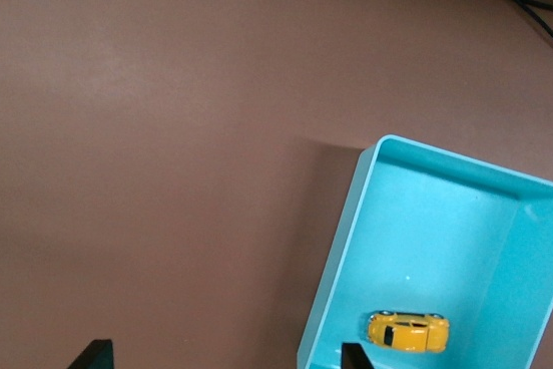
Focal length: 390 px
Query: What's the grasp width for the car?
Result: 5 cm
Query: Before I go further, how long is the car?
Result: 10 cm
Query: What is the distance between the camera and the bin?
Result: 44 cm
